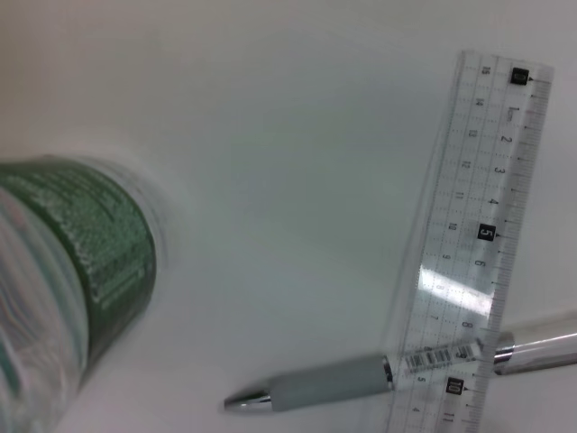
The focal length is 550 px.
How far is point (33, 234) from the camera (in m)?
0.10
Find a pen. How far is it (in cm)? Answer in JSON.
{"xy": [352, 379], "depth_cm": 18.1}
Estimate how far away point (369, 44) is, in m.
0.17
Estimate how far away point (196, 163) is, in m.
0.18
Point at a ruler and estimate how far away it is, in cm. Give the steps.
Location: (479, 243)
Edge pixels: (423, 239), (514, 258)
Apparent size = √((514 - 423)² + (258 - 239)²) = 93 px
Physical size ≈ 3.0 cm
Distance = focal length · physical size / apparent size = 550 · 3.0 / 93 = 17.7 cm
